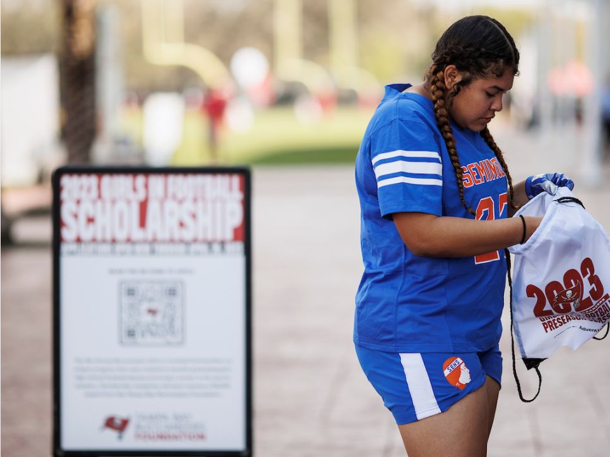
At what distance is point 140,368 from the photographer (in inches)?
338

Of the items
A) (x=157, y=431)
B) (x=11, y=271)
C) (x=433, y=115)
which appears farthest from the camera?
(x=11, y=271)

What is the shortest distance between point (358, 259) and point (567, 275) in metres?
18.9

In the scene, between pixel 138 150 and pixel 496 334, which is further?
pixel 138 150

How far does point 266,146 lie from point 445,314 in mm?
73377

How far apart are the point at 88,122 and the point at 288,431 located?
19.6m

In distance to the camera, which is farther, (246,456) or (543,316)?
(246,456)

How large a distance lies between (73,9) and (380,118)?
25.8 meters

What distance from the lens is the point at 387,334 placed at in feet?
18.0

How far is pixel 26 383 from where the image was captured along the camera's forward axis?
45.1 feet

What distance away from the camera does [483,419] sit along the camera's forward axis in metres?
5.59

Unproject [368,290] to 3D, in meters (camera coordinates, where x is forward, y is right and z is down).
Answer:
(5.59, 0.17, 0.17)

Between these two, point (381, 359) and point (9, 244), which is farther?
point (9, 244)

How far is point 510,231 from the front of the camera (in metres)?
5.28

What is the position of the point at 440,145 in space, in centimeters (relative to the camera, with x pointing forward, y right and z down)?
(532, 34, -21)

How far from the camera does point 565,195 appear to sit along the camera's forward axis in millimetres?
5695

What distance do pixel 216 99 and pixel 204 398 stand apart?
49.4m

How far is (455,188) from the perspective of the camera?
5357 mm

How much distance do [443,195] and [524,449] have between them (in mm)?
5485

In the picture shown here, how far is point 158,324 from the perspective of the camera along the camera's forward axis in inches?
339

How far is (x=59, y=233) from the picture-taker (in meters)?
8.57

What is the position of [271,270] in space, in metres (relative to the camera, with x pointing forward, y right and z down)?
(22.81, -0.36, 0.46)

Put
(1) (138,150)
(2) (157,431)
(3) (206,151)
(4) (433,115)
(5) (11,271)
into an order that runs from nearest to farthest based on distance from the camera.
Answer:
(4) (433,115) < (2) (157,431) < (5) (11,271) < (1) (138,150) < (3) (206,151)
